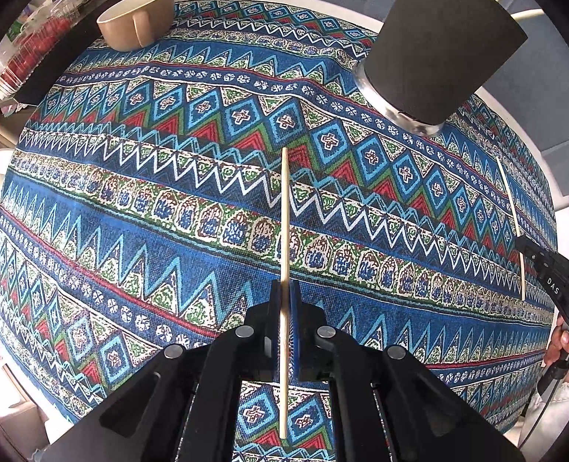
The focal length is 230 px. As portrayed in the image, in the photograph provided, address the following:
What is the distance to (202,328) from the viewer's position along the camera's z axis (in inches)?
5.05

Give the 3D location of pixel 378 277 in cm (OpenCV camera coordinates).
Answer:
(6.7, 3.3, 15.0)

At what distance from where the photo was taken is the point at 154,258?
0.13m

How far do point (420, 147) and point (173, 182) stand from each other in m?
0.22

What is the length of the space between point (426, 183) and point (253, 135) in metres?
0.15

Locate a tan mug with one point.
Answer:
(135, 19)

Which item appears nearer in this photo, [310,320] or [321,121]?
[310,320]

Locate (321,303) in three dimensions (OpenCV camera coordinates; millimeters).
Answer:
(24, 47, 142)

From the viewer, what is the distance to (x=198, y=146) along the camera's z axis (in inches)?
5.96

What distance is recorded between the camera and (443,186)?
0.569 feet

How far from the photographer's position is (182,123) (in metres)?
0.16

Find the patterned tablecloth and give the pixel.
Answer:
(172, 197)

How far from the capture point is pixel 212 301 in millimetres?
133

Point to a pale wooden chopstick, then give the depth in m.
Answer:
(284,220), 0.132 m

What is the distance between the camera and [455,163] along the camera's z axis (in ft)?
0.60

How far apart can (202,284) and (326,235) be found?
0.284ft

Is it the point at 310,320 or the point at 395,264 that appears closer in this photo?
the point at 310,320

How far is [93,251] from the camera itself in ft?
0.41

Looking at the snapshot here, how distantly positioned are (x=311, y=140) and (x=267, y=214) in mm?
69

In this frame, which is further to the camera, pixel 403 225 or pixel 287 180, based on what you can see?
pixel 403 225
